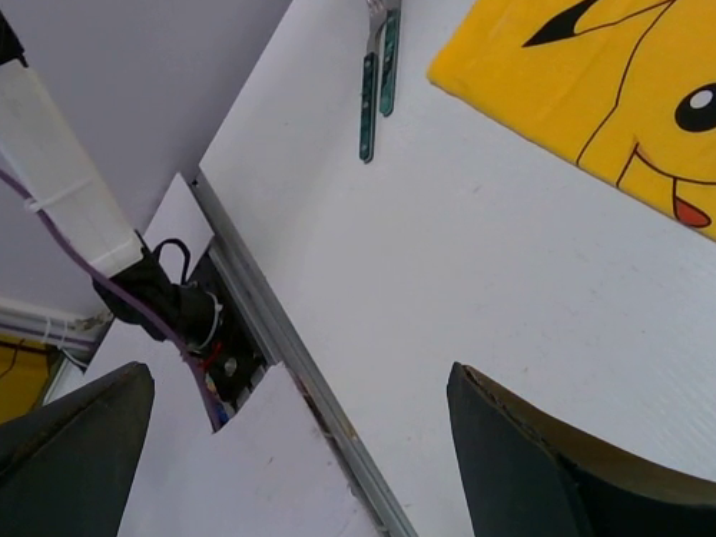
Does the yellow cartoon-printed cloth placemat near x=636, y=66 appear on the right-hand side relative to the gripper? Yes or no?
yes
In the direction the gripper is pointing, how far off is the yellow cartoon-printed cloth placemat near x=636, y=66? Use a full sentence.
To be level with the yellow cartoon-printed cloth placemat near x=636, y=66, the gripper must still advance 25.9 cm.
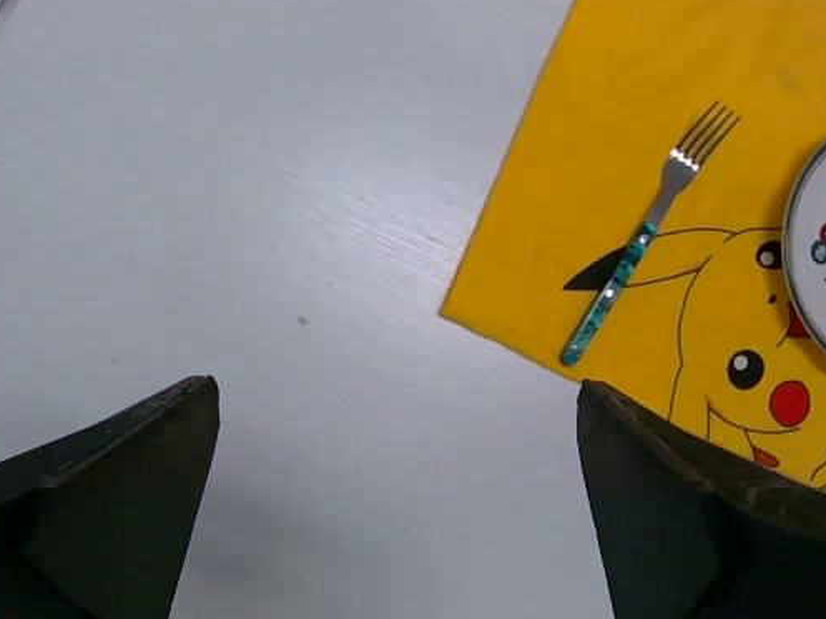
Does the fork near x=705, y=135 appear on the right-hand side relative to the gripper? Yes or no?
yes
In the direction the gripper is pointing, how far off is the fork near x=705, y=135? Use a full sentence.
To be level with the fork near x=705, y=135, the gripper must still advance 32.5 cm.
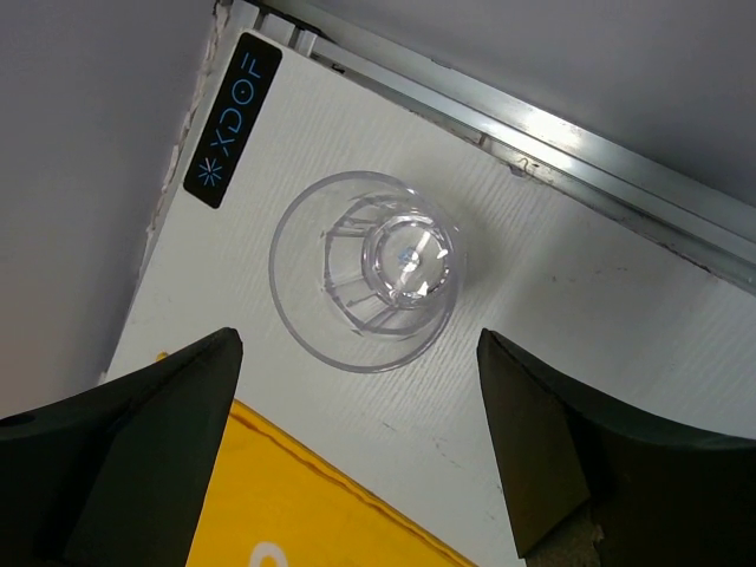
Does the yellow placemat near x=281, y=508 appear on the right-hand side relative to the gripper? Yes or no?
no
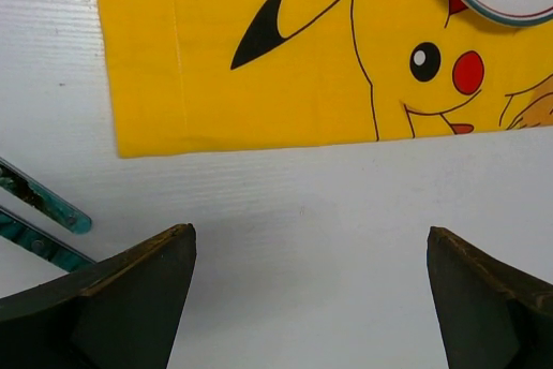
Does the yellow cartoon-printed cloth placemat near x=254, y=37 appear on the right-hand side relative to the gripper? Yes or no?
no
